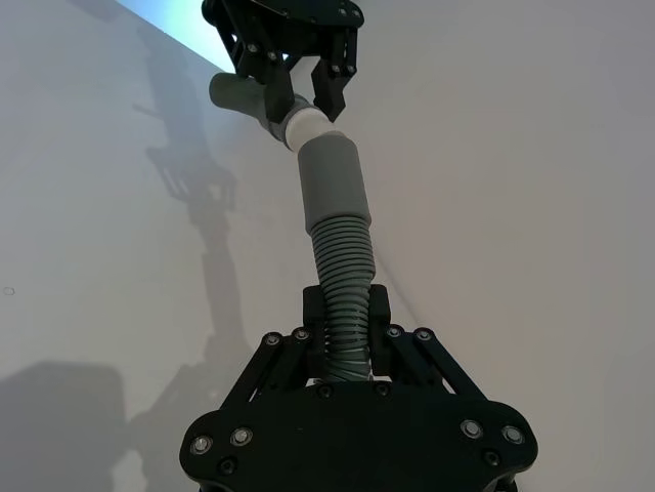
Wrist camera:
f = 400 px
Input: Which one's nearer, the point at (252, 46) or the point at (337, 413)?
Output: Of the two, the point at (252, 46) and the point at (337, 413), the one nearest the camera is the point at (337, 413).
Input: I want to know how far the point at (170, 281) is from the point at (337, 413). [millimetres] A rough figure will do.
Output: distance from the point at (170, 281) to the point at (337, 413) is roughly 193 millimetres
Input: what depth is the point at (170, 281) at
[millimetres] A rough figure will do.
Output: From the viewpoint of this photo, the point at (170, 281) is 271 millimetres away.
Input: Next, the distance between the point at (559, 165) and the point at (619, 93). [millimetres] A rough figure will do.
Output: The actual distance between the point at (559, 165) and the point at (619, 93) is close to 96 millimetres.
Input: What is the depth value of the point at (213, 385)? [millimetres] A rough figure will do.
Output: The z-distance from the camera to the point at (213, 385) is 237 millimetres.
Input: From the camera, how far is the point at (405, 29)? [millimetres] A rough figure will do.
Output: From where the picture was taken, the point at (405, 29) is about 615 millimetres away.
